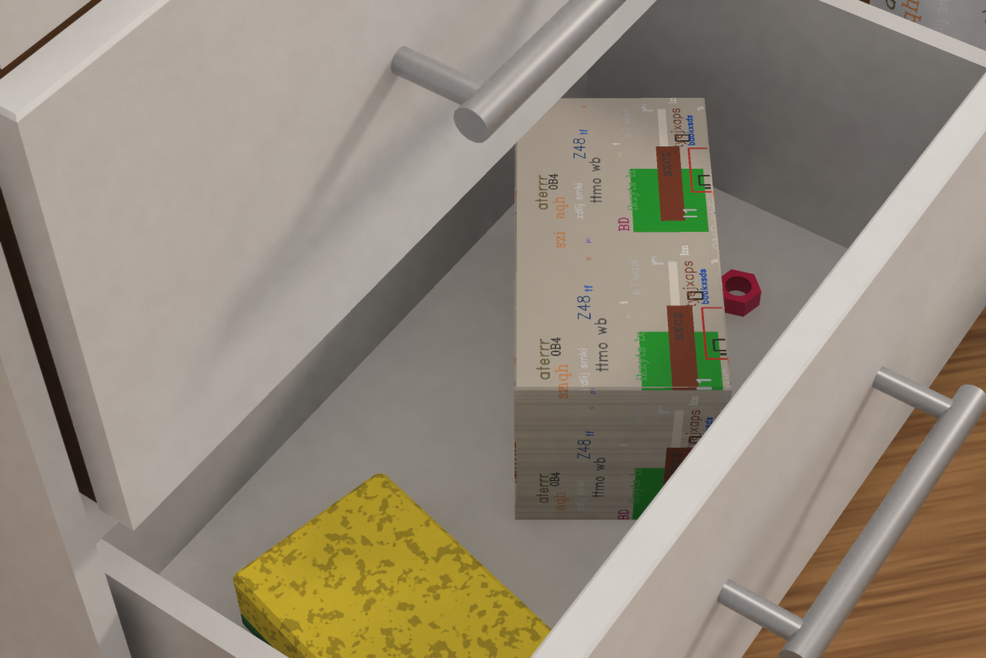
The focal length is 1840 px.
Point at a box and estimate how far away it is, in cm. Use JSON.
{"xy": [614, 304], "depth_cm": 63.0}
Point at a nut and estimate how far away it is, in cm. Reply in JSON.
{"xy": [742, 285], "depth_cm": 73.2}
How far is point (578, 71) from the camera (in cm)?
58.4
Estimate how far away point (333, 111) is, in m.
0.47
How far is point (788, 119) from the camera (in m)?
0.72
